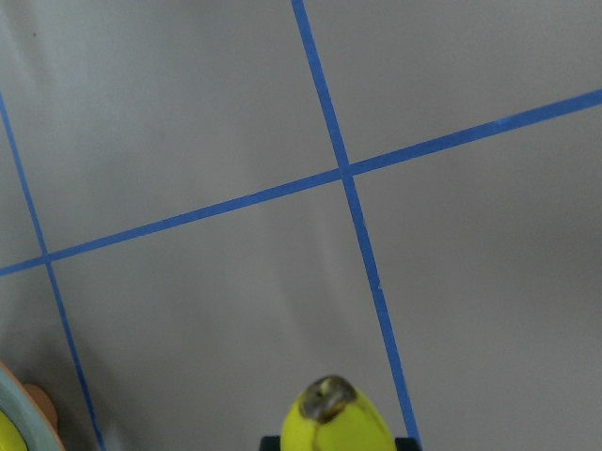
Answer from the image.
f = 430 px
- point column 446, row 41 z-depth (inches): 13
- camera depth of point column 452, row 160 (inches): 13
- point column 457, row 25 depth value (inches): 13
